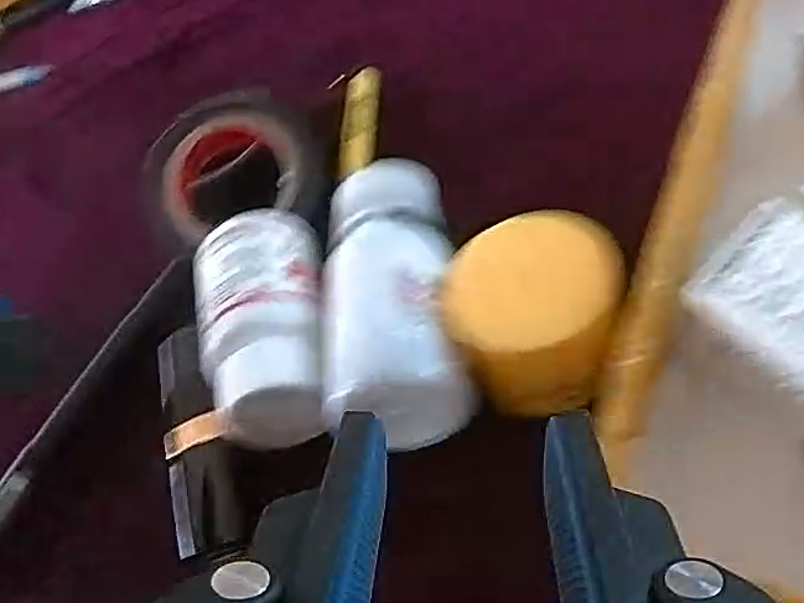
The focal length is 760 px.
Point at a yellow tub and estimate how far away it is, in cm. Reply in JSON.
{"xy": [535, 312], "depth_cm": 16.9}
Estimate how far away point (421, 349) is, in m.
0.171
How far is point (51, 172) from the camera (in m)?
0.329
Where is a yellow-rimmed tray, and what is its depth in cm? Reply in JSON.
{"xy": [709, 102], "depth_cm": 18.7}
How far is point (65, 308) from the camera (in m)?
0.262
